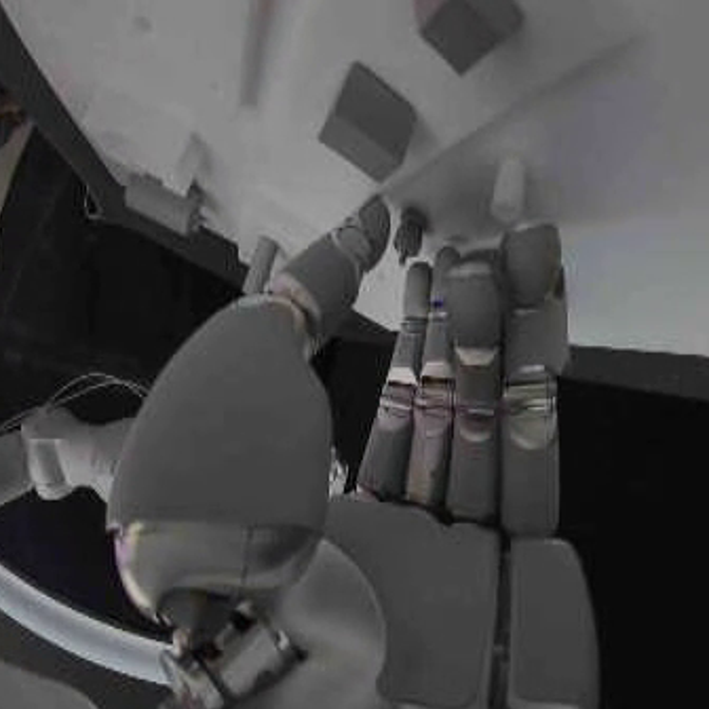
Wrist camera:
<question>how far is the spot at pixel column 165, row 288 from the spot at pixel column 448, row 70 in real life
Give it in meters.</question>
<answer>About 0.794 m.</answer>
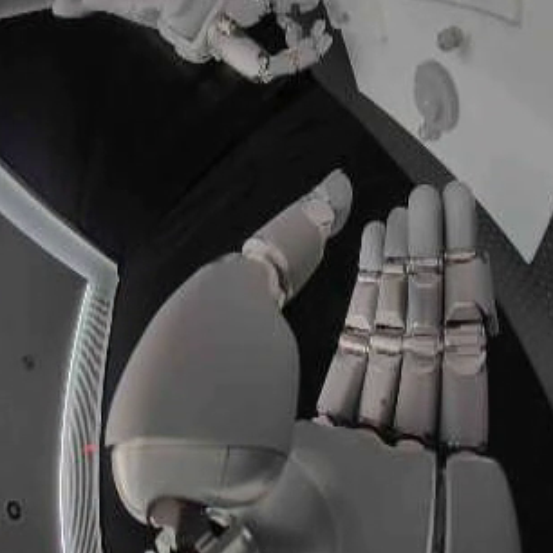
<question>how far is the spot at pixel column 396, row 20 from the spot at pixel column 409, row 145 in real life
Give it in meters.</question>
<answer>About 0.184 m.</answer>
